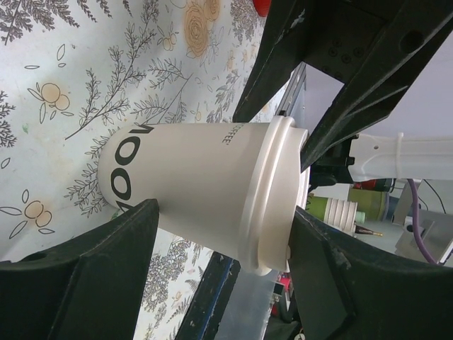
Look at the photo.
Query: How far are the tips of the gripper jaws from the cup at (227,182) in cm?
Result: 2.6cm
